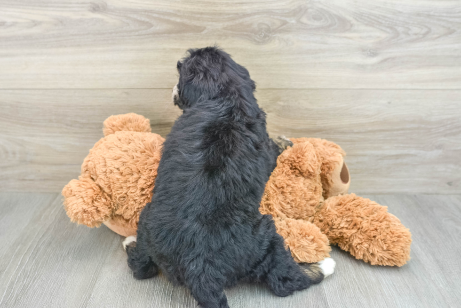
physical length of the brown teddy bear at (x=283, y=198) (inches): 17.3
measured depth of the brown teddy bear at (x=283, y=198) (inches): 23.0
